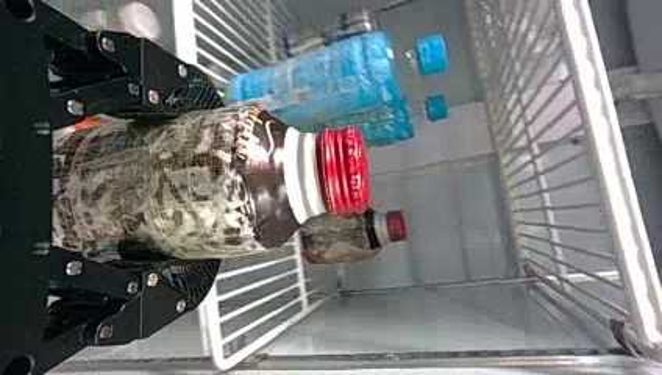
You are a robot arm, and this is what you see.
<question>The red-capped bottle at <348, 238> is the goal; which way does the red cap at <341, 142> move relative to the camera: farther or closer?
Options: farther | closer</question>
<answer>farther</answer>
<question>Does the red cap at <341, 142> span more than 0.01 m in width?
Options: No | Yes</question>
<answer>Yes</answer>
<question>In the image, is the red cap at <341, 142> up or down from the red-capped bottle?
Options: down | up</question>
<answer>up</answer>
